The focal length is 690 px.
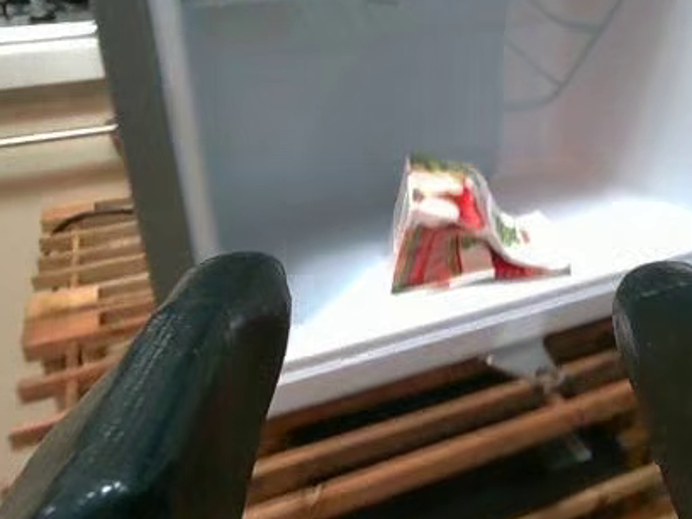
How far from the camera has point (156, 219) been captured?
32.5 centimetres

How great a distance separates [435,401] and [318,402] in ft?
0.248

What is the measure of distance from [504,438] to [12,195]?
1.880 ft

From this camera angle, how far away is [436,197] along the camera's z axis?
0.418 meters

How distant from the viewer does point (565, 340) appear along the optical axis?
455mm

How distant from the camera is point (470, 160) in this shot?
0.608m

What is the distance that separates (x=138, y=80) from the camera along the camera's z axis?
0.294 m

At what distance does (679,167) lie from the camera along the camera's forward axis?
48.8 cm

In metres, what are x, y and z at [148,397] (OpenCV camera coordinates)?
(-0.018, 0.013, 0.066)

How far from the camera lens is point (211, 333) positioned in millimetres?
75

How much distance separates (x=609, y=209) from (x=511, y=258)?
14.1 centimetres

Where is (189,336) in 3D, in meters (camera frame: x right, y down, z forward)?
(-0.016, 0.008, 0.074)

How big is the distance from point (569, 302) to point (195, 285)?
38.9 cm

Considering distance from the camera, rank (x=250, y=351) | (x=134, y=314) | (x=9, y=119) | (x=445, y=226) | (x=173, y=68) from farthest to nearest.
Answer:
(x=9, y=119)
(x=134, y=314)
(x=445, y=226)
(x=173, y=68)
(x=250, y=351)

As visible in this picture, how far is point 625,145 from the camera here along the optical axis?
0.537 m

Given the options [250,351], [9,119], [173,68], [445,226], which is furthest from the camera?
[9,119]

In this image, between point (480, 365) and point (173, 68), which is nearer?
point (173, 68)

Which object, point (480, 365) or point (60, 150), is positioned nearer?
point (480, 365)

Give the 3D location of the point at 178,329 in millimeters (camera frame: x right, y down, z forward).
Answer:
(-18, 7, 75)

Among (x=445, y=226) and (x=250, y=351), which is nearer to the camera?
(x=250, y=351)

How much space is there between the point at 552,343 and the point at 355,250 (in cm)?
15.1

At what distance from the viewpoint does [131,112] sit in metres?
0.299
